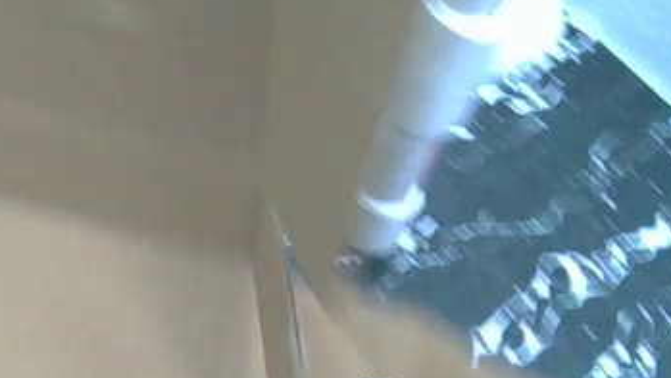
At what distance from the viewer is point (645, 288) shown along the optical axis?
48.1cm

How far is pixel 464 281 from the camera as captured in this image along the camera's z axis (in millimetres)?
466

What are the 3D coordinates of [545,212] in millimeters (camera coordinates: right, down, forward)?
(113, 15, 500)

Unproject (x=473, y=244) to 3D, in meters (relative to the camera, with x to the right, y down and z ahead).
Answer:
(0.073, 0.032, 0.480)

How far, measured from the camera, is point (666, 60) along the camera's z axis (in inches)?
21.98

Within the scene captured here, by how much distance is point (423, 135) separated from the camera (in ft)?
1.201

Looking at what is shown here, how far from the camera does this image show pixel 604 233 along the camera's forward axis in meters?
0.498

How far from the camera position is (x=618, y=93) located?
22.00 inches

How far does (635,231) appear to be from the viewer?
1.646ft

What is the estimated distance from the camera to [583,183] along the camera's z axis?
0.516 metres

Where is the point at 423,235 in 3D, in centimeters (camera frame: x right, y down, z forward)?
(4.6, 2.6, 47.8)

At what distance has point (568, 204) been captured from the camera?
1.657 feet
